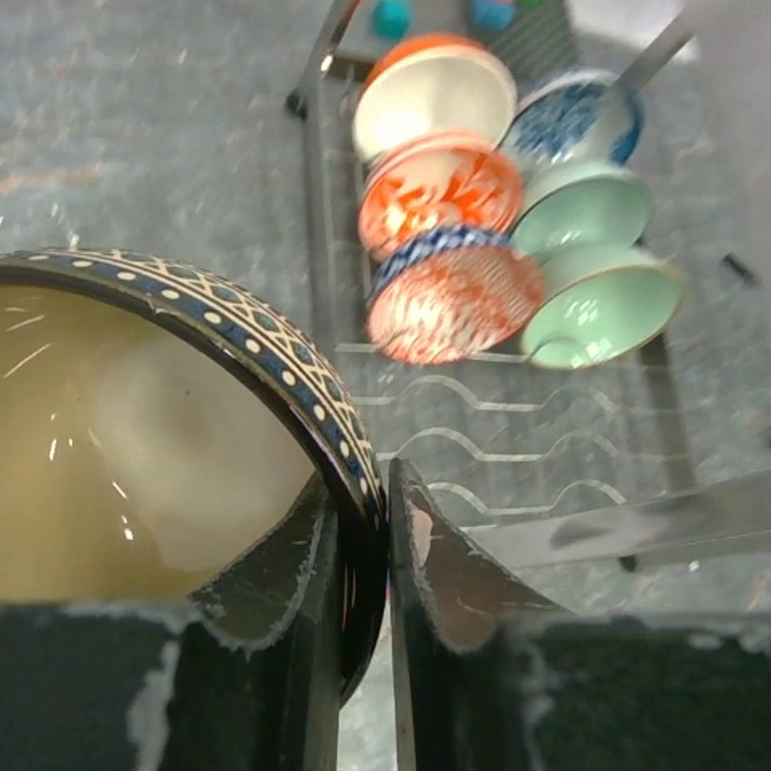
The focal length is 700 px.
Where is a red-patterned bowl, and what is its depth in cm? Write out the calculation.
Pixel: (442, 183)
Edge pixels: (360, 209), (516, 170)
Span in the image = sqrt((516 - 360)^2 + (209 - 170)^2) = 161 px
Physical span ≈ 11.0 cm
Depth = focal length * physical span / span in the image = 700 * 11.0 / 161 = 47.8 cm
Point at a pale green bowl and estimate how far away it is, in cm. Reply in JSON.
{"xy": [607, 277], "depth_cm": 49.4}
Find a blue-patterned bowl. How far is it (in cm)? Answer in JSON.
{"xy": [206, 330], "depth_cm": 11.5}
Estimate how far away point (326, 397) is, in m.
0.126
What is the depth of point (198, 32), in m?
0.556
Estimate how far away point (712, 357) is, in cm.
67.5
